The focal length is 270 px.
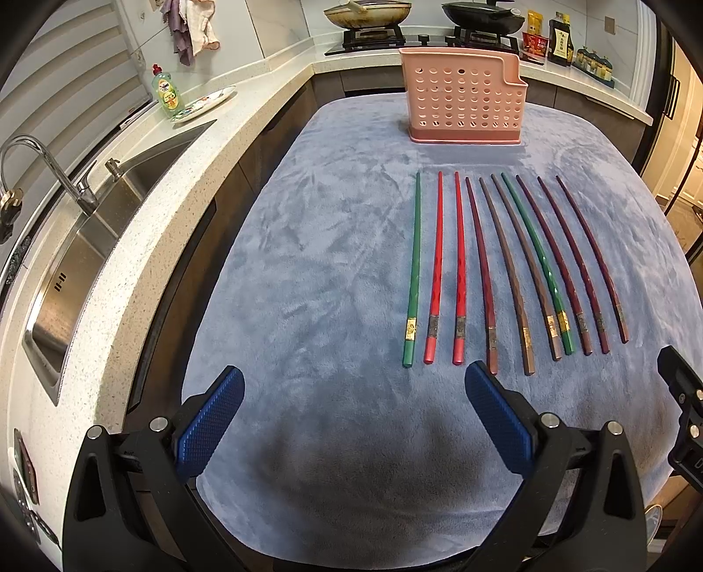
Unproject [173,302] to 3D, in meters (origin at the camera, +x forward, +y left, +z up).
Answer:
(0.268, 0.210, -0.021)

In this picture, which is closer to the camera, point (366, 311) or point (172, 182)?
point (366, 311)

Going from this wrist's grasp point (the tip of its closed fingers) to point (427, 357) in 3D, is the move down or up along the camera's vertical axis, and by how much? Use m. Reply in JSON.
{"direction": "down", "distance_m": 0.020}

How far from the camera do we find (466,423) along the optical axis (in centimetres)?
16.7

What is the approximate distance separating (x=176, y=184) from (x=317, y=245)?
231 millimetres

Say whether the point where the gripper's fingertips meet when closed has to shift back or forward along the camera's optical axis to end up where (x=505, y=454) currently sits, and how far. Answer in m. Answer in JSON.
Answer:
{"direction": "back", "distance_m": 0.063}

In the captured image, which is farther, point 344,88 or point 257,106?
point 344,88

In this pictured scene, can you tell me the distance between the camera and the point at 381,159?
1.142ft

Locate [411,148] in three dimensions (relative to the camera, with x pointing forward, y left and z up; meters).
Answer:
(0.354, -0.087, 0.200)

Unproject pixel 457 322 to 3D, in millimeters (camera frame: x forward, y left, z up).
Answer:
(207, -85, -30)

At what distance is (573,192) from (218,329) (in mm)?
467

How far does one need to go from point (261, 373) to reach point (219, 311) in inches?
3.51

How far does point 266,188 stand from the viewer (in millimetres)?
363

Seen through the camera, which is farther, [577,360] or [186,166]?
[186,166]

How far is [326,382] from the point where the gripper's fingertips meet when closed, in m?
0.088

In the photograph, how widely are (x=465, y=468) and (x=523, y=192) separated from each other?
12.07 inches

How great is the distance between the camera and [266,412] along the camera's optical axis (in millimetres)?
198

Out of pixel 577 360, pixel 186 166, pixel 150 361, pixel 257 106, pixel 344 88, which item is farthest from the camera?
pixel 344 88

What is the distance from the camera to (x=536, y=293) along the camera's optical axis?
0.679 ft

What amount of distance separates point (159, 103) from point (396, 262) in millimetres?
1072

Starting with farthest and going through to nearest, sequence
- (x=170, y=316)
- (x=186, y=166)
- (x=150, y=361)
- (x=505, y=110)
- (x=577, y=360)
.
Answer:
1. (x=186, y=166)
2. (x=505, y=110)
3. (x=170, y=316)
4. (x=150, y=361)
5. (x=577, y=360)

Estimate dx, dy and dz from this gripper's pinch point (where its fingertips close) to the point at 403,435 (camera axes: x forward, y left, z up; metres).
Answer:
(0.041, -0.037, -0.074)

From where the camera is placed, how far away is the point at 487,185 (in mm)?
287

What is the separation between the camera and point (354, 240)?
0.906 feet

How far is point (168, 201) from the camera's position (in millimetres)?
278

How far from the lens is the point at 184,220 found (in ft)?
0.908

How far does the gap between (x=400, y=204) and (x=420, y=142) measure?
14.8 centimetres
